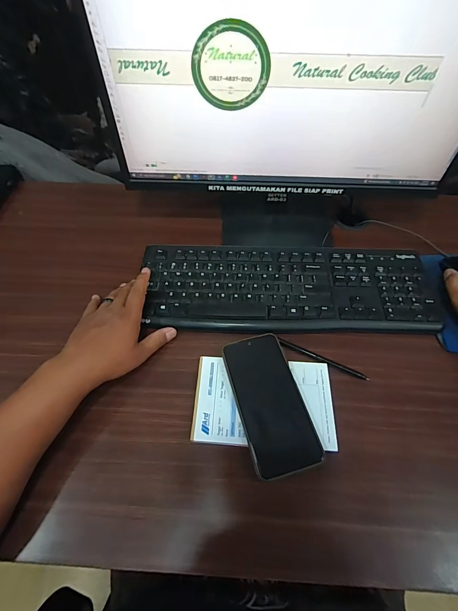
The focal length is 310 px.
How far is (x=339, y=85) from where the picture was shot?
0.381 meters

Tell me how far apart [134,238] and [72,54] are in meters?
0.287

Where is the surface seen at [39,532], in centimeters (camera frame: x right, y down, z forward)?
(-19.4, 23.3, 32.0)

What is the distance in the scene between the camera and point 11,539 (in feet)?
1.033

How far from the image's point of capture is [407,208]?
1.772 feet

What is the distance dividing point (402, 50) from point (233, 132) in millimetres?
242

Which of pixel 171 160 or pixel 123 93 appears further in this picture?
pixel 171 160

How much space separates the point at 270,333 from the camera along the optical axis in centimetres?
42.1

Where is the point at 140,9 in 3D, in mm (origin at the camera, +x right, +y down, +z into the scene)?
(-94, -315, 331)

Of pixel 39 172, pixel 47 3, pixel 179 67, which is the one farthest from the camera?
pixel 39 172

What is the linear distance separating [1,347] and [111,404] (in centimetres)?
18.7

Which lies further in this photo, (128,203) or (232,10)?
(128,203)

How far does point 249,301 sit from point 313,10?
13.17 inches

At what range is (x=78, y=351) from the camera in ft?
1.159

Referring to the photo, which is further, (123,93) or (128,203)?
(128,203)

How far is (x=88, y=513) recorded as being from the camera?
1.069ft

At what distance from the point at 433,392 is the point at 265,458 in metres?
0.241

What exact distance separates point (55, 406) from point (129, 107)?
38.5 cm

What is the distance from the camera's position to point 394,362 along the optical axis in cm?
42.7

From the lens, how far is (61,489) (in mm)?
340

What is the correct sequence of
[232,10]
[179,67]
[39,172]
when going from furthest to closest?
[39,172] > [179,67] > [232,10]

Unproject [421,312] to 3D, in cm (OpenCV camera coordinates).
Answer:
(27.2, 1.1, 44.0)

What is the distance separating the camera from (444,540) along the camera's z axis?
0.320 metres
